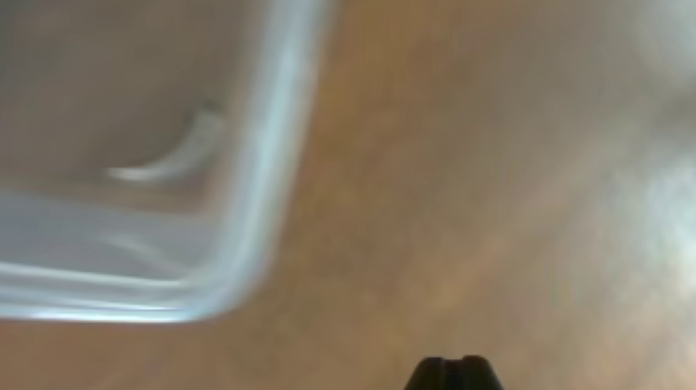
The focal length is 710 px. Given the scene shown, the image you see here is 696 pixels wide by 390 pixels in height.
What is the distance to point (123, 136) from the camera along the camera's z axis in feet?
0.841

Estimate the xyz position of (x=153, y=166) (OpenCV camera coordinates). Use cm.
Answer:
(-6.6, -1.0, 25.8)

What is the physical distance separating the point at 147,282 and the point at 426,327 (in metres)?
0.103

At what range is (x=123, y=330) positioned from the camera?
0.263 m

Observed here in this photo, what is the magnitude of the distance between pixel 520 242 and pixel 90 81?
0.550 ft

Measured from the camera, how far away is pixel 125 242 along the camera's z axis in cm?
26.0

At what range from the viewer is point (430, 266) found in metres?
0.275

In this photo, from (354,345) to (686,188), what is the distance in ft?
0.504

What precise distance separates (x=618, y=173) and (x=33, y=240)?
8.58 inches

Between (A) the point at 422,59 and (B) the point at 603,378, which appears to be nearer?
(A) the point at 422,59

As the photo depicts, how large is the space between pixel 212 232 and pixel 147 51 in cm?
6.7

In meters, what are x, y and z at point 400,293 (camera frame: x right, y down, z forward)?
(0.021, 0.037, 0.275)

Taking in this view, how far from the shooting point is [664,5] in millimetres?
278

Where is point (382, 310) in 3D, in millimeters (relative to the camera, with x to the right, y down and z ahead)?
(14, 44, 274)

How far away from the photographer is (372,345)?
27.5 centimetres

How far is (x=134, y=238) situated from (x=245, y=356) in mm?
57

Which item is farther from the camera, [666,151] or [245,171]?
[666,151]

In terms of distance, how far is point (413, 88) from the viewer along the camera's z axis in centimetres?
26.7

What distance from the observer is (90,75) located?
0.253 m

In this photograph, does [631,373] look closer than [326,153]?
No

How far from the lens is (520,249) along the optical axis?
0.918 feet
